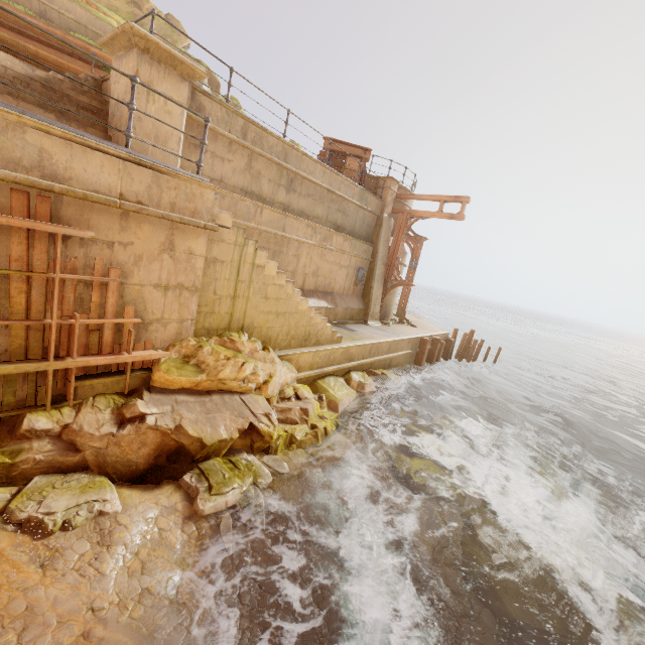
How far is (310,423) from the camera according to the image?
781cm

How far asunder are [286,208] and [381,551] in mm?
9789

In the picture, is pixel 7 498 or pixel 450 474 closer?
pixel 7 498

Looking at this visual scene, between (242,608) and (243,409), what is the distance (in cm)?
305

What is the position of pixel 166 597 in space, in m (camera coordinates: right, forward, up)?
(-1.80, 3.72, -3.17)

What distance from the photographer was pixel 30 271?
4.14m

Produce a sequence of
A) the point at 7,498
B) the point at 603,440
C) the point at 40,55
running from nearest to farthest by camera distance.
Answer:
the point at 7,498 < the point at 40,55 < the point at 603,440

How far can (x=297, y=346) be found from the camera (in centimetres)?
899

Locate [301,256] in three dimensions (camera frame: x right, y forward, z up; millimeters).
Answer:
(-765, 11938, 2443)

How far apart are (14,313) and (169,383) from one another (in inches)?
93.8

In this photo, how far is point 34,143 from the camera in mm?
3893

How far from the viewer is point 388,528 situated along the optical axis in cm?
578

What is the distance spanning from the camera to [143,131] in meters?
6.63

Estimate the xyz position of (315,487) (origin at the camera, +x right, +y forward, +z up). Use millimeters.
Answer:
(-125, 6152, -3143)

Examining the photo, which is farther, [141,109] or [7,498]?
[141,109]

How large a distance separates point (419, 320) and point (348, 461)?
16.5 metres

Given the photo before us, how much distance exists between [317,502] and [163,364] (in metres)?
3.75

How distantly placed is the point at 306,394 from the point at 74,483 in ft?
16.8

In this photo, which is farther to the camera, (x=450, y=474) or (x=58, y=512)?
(x=450, y=474)

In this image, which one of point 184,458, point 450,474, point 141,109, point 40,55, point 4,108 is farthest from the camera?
point 40,55

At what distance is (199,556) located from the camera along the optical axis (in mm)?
4301

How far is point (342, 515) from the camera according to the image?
575 centimetres

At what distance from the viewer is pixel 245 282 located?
6980 mm
